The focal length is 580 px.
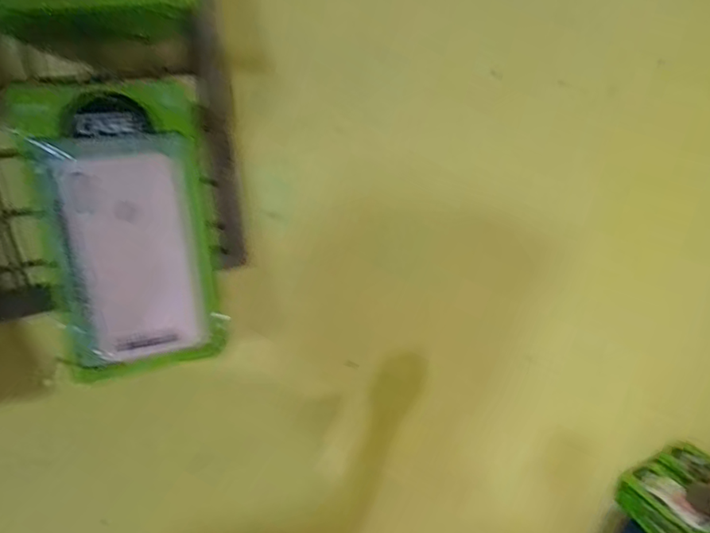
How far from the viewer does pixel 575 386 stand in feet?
3.321

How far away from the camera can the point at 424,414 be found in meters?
0.876

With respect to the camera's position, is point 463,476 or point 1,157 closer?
point 1,157

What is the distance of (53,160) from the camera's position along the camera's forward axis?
0.427 m

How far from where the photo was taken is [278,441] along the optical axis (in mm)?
771

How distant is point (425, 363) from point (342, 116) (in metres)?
0.379

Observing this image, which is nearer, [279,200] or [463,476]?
[279,200]

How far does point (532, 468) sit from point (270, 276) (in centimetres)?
66.5

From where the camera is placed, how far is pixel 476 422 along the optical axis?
37.16 inches

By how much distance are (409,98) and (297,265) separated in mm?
229

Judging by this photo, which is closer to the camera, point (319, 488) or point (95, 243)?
point (95, 243)

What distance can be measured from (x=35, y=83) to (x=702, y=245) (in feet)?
4.421

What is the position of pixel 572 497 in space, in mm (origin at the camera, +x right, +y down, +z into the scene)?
(427, 454, 1098)

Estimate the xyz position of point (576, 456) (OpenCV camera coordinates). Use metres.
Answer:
(0.416, 0.357, 1.056)

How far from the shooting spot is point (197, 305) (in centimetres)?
46.7

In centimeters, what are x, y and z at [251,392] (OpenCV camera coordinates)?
(-12.7, 15.6, 72.2)

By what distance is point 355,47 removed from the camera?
61.2 cm

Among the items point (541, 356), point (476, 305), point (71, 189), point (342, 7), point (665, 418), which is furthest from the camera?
point (665, 418)

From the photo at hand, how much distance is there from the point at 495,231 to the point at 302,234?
12.31 inches

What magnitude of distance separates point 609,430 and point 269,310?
0.745 m

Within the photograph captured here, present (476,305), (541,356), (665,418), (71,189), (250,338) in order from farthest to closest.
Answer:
(665,418), (541,356), (476,305), (250,338), (71,189)

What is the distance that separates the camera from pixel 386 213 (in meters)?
0.718

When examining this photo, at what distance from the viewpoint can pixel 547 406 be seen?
1002mm
